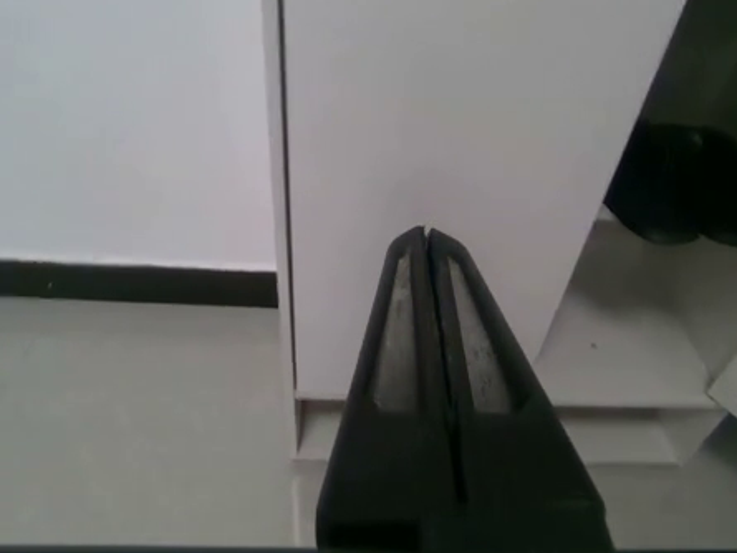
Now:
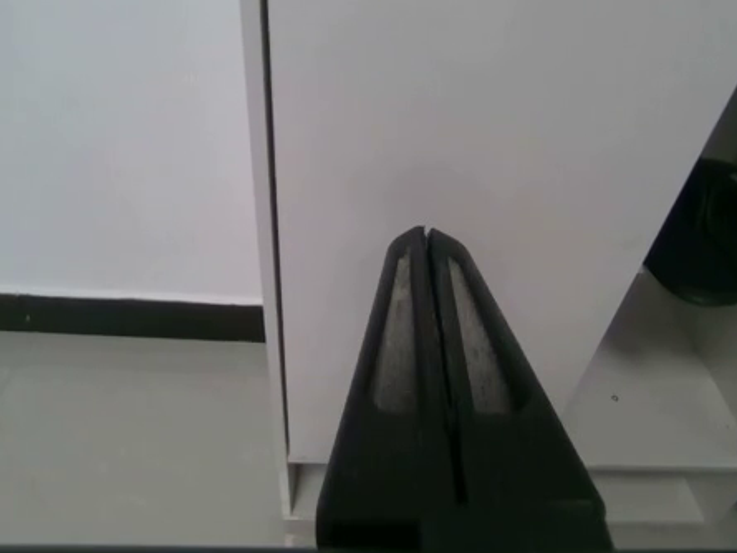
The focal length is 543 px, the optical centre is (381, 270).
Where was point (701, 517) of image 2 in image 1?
[673, 456]
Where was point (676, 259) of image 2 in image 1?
[641, 205]
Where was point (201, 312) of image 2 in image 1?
[212, 277]
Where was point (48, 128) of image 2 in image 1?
[74, 102]
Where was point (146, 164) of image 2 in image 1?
[163, 136]
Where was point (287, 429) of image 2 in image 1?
[298, 363]
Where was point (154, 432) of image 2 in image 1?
[171, 386]
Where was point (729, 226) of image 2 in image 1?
[689, 179]
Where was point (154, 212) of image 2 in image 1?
[170, 181]
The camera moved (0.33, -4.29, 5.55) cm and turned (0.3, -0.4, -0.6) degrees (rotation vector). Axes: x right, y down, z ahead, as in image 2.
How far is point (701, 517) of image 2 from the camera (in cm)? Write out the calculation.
Same point in image 1: (673, 456)
Lens distortion: small
With the camera's turn undone = (673, 456) rotated by (-0.3, 0.4, 0.6) degrees = (676, 463)
Parallax in y = 463 − 517 = -54 px
Pixels from centre = 463 − 270 = 193 px
Depth = (focal length × move down − pixels from centre × move ahead) / parallax = (543 × (-4.29) − 193 × 5.55) / (-54) = (-2329.47 − 1071.15) / (-54) = -3400.62 / (-54) = 63.0 cm
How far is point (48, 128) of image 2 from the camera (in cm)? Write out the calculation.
Same point in image 1: (74, 102)
Lens distortion: small
With the camera's turn undone = (74, 102) rotated by (-0.3, 0.4, 0.6) degrees = (81, 103)
Parallax in x = 81 − 48 = 33 px
Pixels from centre = 81 − 381 = -300 px
Depth = (focal length × move right − pixels from centre × move ahead) / parallax = (543 × 0.33 − (-300) × 5.55) / 33 = (179.19 − (-1665)) / 33 = 1844.19 / 33 = 55.9 cm
